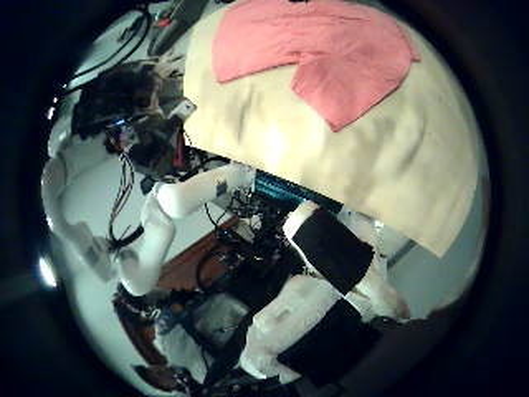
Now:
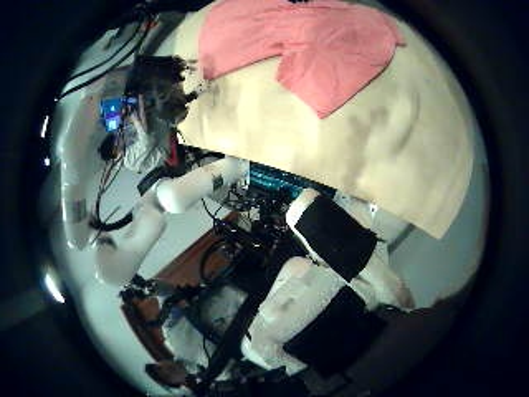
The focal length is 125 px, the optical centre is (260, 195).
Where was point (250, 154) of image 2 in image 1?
[257, 162]
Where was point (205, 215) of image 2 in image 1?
[206, 220]
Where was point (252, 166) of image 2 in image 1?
[258, 174]
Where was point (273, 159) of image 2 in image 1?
[281, 169]
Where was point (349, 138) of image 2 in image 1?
[360, 153]
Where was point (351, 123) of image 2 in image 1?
[362, 137]
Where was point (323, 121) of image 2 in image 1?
[335, 134]
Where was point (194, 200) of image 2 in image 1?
[197, 205]
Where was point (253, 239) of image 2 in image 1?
[255, 252]
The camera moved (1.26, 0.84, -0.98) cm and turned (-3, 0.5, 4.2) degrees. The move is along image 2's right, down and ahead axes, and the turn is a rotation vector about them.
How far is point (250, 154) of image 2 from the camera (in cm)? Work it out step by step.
In image 1: (257, 162)
Lens distortion: small
With the camera's turn undone = (257, 162) rotated by (3, -0.5, -4.2) degrees = (253, 155)
Parallax in x = 253 - 250 = 3 px, too small to triangulate
Estimated depth ~ 39.8 cm
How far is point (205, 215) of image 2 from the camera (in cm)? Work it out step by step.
In image 1: (206, 220)
Lens distortion: small
With the camera's turn undone = (206, 220) rotated by (3, -0.5, -4.2) degrees = (207, 217)
Parallax in x = 207 - 205 = 2 px, too small to triangulate
Estimated depth ~ 184.6 cm
